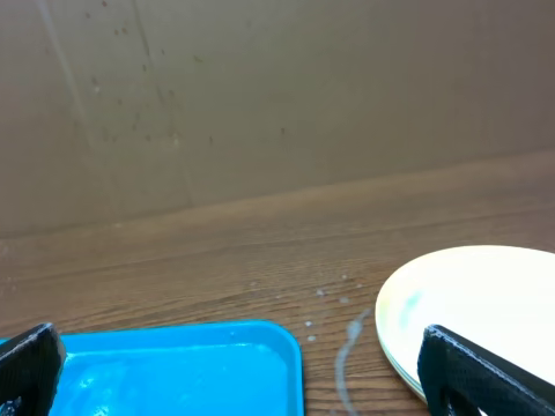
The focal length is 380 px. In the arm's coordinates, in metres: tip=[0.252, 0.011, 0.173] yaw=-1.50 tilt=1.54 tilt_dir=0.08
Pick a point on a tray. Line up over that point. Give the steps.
Tray: pixel (185, 351)
Spot straight below the gripper: below the image
Offset right in the image ~ -0.092 m
Offset up in the image ~ 0.182 m
Image right, in the arm's axes = (cos(yaw), sin(yaw)) = (cos(-1.50), sin(-1.50)) = (0.071, -0.997)
Image up, in the arm's axes = (-sin(yaw), cos(yaw)) = (0.997, 0.071)
Move = offset right * image right + offset up * image up = -0.092 * (0.071, -0.997) + 0.182 * (0.997, 0.071) = (0.175, 0.105) m
Goal = tip + move = (0.252, 0.011) + (0.175, 0.105) = (0.427, 0.116) m
Distance to move = sqrt(0.175**2 + 0.105**2) = 0.204 m
Lined up before moving (within 0.02 m)? 0.204 >= 0.02, so no
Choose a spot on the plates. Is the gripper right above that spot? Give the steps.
Plates: pixel (496, 294)
Spot straight below the gripper: below the image
Offset right in the image ~ 0.184 m
Offset up in the image ~ 0.184 m
Image right, in the arm's axes = (cos(yaw), sin(yaw)) = (cos(-1.50), sin(-1.50)) = (0.071, -0.997)
Image up, in the arm's axes = (-sin(yaw), cos(yaw)) = (0.997, 0.071)
Move = offset right * image right + offset up * image up = 0.184 * (0.071, -0.997) + 0.184 * (0.997, 0.071) = (0.197, -0.170) m
Goal = tip + move = (0.252, 0.011) + (0.197, -0.170) = (0.449, -0.159) m
Distance to move = sqrt(0.197**2 + (-0.170)**2) = 0.260 m
Lined up (within 0.02 m)? 0.260 >= 0.02, so no
